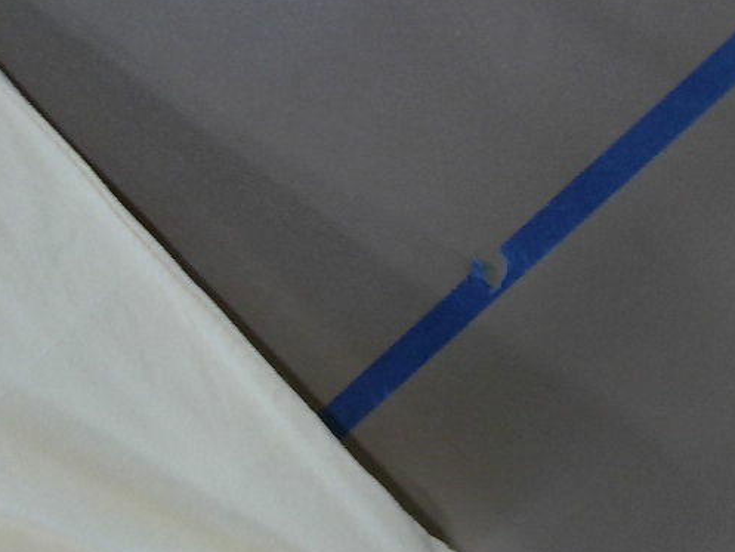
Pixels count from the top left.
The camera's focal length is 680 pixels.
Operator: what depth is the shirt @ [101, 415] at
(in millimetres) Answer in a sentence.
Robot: The shirt @ [101, 415] sits 208 millimetres from the camera.
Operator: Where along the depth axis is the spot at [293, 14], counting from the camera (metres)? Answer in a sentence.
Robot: From where the picture was taken, the spot at [293, 14] is about 0.197 metres away.
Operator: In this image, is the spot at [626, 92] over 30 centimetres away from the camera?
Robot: Nope
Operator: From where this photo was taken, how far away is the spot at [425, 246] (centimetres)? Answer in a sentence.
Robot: In camera coordinates, the spot at [425, 246] has a depth of 19.5 centimetres.
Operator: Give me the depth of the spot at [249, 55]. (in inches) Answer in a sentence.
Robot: The estimated depth of the spot at [249, 55] from the camera is 7.9 inches.
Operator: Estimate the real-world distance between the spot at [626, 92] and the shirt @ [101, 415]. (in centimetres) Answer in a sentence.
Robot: The estimated distance from the shirt @ [101, 415] to the spot at [626, 92] is 17.7 centimetres.
